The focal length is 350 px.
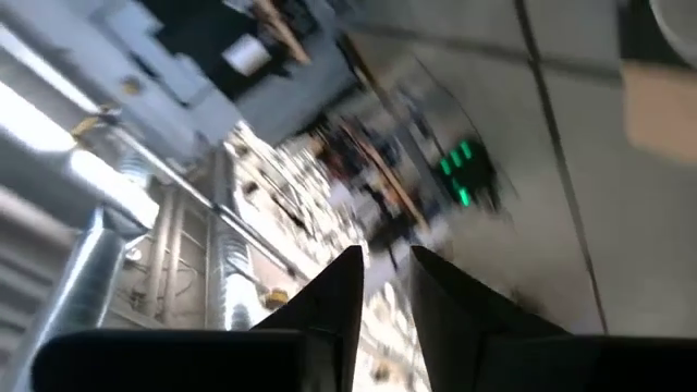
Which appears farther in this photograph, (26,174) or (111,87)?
(111,87)

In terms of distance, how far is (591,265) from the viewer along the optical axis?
2.786 metres

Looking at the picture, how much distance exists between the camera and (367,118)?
3424 millimetres

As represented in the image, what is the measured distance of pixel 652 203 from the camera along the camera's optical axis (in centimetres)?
174.1

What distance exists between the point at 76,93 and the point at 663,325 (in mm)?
4750

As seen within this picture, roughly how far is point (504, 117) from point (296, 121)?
117.69 inches

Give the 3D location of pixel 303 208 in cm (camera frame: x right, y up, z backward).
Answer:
(-66.4, -12.2, -483.9)

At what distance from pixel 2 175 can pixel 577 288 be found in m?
4.687

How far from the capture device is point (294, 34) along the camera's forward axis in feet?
8.295

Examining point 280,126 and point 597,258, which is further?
point 280,126

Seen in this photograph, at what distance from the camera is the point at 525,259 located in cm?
413.4

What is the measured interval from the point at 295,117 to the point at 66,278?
3255 mm

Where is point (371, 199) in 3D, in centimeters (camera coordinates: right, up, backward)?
(20.8, -0.2, -366.6)

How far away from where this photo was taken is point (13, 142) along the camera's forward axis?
92.06 inches

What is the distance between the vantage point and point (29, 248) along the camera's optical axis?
2.126 metres

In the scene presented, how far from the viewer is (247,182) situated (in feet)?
15.850

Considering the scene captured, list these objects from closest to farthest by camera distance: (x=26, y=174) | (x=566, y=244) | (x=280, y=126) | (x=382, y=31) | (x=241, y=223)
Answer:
1. (x=26, y=174)
2. (x=566, y=244)
3. (x=382, y=31)
4. (x=241, y=223)
5. (x=280, y=126)

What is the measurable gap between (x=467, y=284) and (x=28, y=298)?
267.6 centimetres

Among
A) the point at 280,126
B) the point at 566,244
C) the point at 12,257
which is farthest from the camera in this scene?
the point at 280,126

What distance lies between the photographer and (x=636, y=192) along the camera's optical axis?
179.0cm

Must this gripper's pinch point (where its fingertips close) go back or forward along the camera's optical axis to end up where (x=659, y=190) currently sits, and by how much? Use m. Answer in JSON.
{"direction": "forward", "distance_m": 1.542}

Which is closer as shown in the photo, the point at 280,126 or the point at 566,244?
the point at 566,244

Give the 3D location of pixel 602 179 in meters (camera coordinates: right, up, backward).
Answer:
(1.396, 0.114, -1.942)

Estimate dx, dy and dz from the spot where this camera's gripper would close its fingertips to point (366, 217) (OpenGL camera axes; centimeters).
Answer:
(15.1, -17.5, -377.8)

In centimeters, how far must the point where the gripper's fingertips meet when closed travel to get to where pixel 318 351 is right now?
6.9

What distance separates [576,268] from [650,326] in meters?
0.623

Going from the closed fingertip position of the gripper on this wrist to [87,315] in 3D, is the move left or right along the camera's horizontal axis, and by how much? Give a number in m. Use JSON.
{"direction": "left", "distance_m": 1.365}
